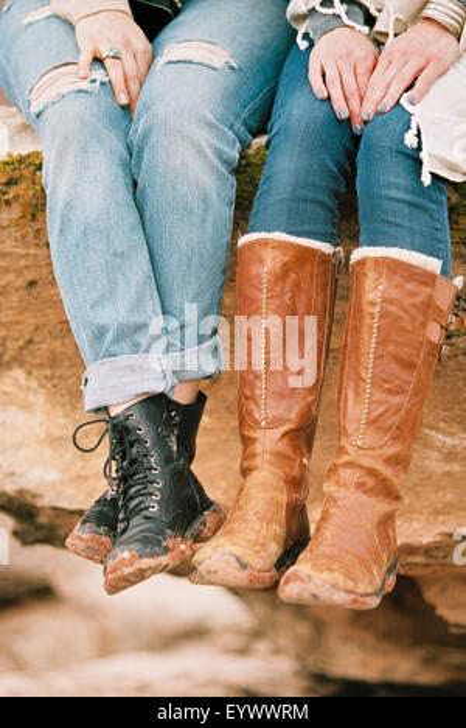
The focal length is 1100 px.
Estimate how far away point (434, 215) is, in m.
1.321
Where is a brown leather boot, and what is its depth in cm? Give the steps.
Position in the image: (375, 428)
Endpoints: (337, 602), (412, 254)
Apparent size = √((412 − 337)² + (602 − 254)²) = 356 px
Actual size ≈ 43.0 cm
Depth = focal length × actual size / apparent size = 1100 × 43.0 / 356 = 132.9 cm
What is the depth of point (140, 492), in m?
1.334
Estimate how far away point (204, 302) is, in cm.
137.4
